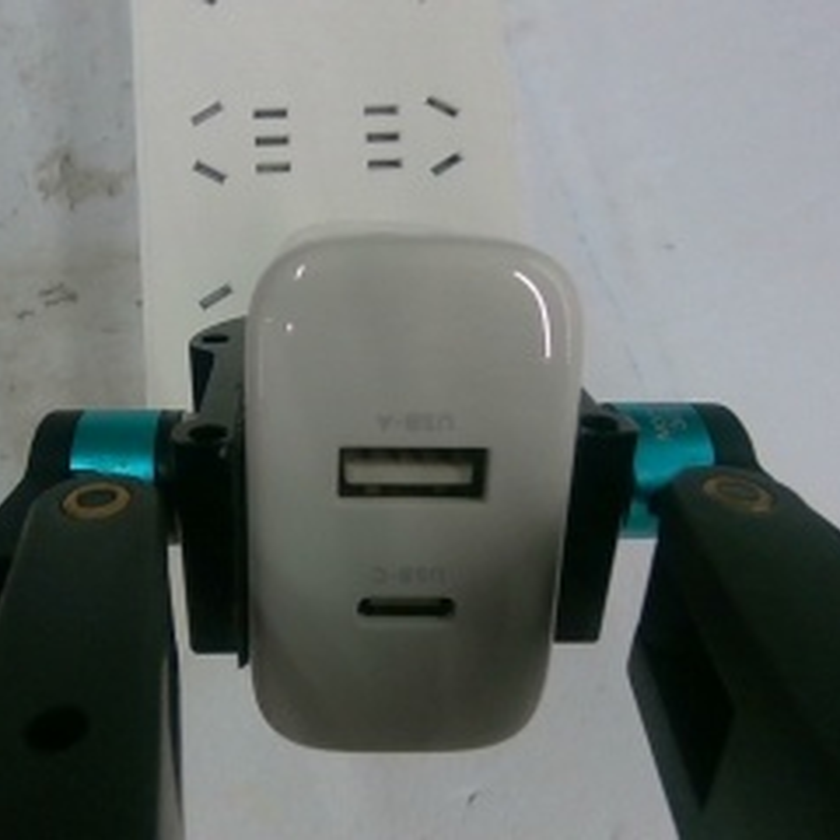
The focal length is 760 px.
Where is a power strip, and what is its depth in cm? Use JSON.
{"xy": [323, 106], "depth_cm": 17.2}
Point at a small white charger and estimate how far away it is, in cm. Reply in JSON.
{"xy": [411, 358], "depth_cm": 8.1}
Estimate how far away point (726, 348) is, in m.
0.204
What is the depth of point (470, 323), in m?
0.080
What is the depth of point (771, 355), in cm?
20.4
